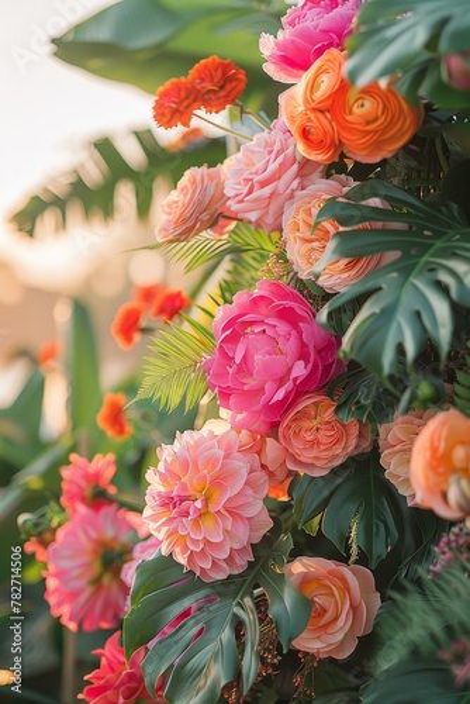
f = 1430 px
the peach rose at (320, 238) grip opening ... 3.4 inches
the orange flower cluster at (346, 114) - width ... 4.1 inches
grip width for the pink rose at (268, 355) ... 4.7 inches
estimated width of the pink peony flower at (207, 503) ... 3.9 inches
d(the pink peony flower at (207, 503), the orange flower cluster at (346, 114)) ... 13.0 inches
the peach rose at (320, 238) depth (from camera) ... 44.5 inches
deeper object, the pink rose at (268, 355) vs the tropical leaf at (113, 175) ... The tropical leaf
